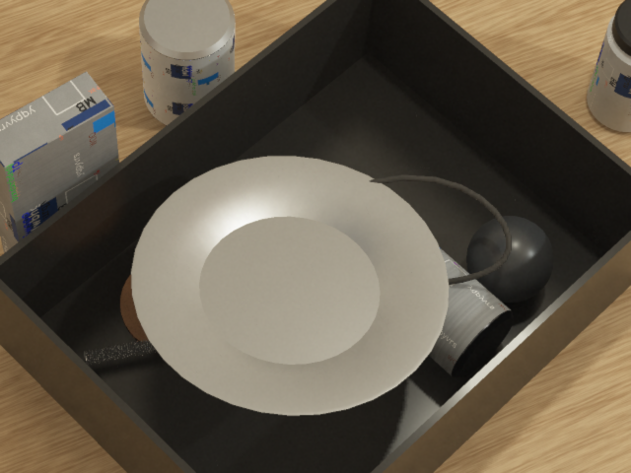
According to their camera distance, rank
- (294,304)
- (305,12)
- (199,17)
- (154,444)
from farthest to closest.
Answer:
(305,12)
(199,17)
(294,304)
(154,444)

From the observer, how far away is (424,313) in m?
1.305

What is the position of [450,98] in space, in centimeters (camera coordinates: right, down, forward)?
(10.8, -11.2, 147.6)

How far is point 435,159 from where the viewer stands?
58.40 inches

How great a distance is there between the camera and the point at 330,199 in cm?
136.5

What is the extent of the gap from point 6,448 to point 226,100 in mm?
307

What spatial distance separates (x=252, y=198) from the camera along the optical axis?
1.360 metres

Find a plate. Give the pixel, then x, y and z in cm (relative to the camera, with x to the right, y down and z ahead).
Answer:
(290, 285), at (-1.8, 3.5, 132.3)

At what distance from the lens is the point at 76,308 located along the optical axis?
1.404m

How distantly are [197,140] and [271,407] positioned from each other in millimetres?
248

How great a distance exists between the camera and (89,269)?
4.613 feet

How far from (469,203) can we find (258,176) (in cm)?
19.2

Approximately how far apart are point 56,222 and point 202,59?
183 millimetres

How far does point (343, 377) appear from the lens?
1270 millimetres

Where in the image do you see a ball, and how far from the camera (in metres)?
[521, 262], 1.371 metres

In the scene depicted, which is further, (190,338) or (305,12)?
(305,12)

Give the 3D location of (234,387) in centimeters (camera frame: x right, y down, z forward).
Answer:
(-5.6, 10.4, 125.6)

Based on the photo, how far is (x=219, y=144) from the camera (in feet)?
4.691
